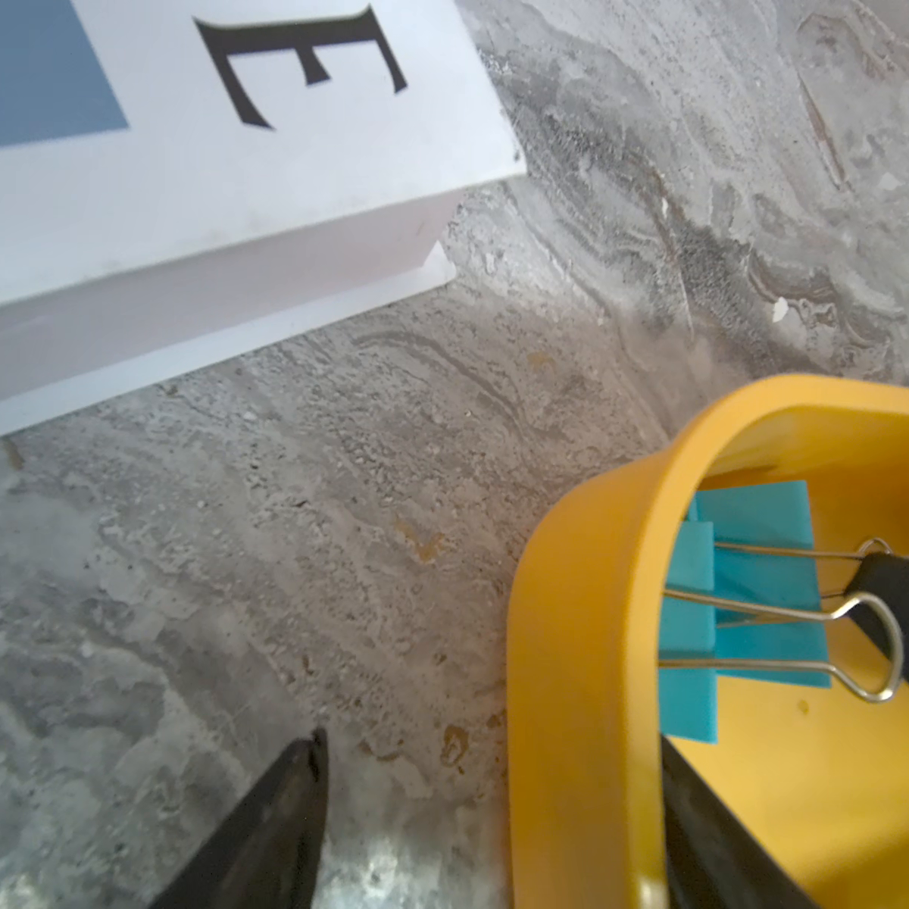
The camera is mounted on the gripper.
- the shallow yellow plastic tray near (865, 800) depth along approach from the gripper tips: 41 millimetres
- lateral gap from the fingertips to the shallow yellow plastic tray: right by 130 millimetres
- the thick white LOEWE book depth along approach from the gripper tips: 15 millimetres
- left-right and up-down from the gripper's centerline to the thick white LOEWE book: left by 55 millimetres, up by 87 millimetres
- hand-cam up/down offset from the tool axis to the shallow yellow plastic tray: down by 85 millimetres
